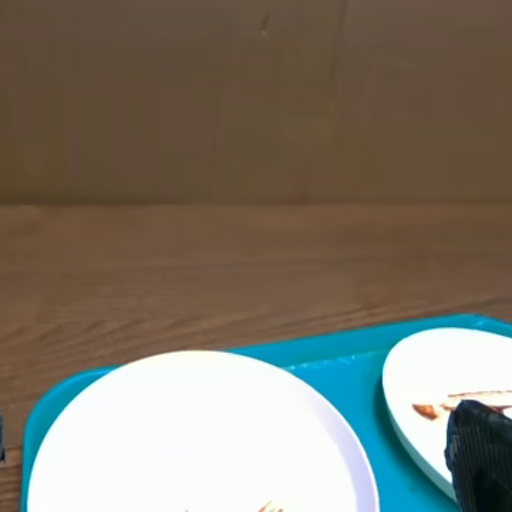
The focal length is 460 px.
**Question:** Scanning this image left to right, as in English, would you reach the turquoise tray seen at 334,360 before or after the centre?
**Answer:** After.

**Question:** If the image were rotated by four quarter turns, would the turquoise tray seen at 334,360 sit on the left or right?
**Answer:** Right.

